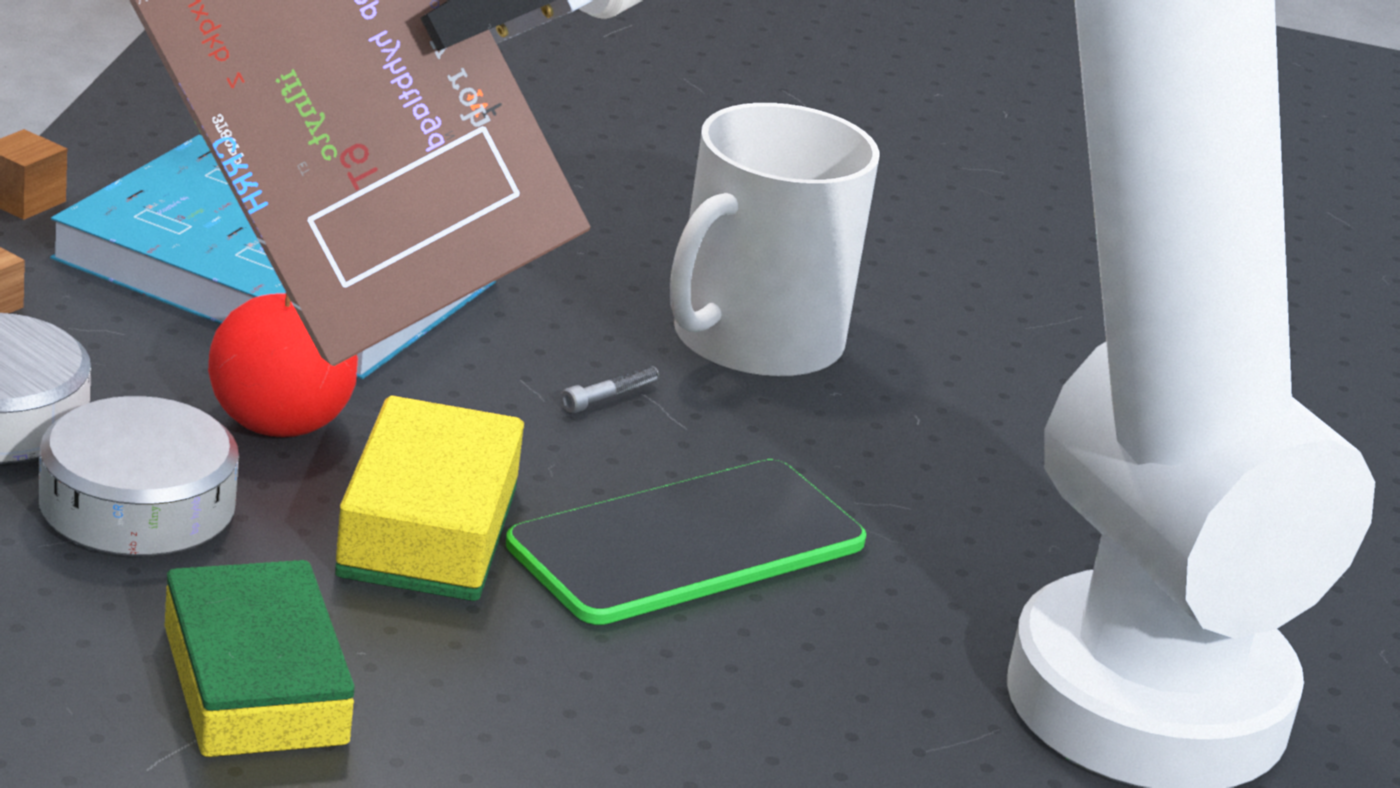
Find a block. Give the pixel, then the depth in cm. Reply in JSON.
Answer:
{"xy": [31, 174], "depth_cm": 151.3}

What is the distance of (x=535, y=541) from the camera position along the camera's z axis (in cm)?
131.1

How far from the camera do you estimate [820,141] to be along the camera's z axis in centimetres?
150.8

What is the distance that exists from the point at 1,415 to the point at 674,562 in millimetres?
303

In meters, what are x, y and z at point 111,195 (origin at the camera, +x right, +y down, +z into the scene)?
(-0.299, -0.101, 1.507)

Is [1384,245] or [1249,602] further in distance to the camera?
[1384,245]

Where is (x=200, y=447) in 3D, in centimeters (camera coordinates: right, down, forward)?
(-21.8, 2.3, 129.1)

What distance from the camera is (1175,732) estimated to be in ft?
3.964

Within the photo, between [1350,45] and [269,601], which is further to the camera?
[1350,45]

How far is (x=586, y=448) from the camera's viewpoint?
1401mm

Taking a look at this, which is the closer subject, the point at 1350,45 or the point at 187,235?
the point at 187,235

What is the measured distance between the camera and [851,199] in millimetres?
1449

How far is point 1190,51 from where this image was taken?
3.428 feet

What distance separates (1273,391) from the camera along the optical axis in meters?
1.157

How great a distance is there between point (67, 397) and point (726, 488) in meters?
0.301

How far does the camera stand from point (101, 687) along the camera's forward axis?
3.913 ft

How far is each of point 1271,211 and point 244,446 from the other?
503 millimetres

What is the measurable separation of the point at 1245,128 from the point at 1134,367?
0.119 meters

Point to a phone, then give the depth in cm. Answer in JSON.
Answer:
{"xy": [683, 541], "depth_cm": 132.7}
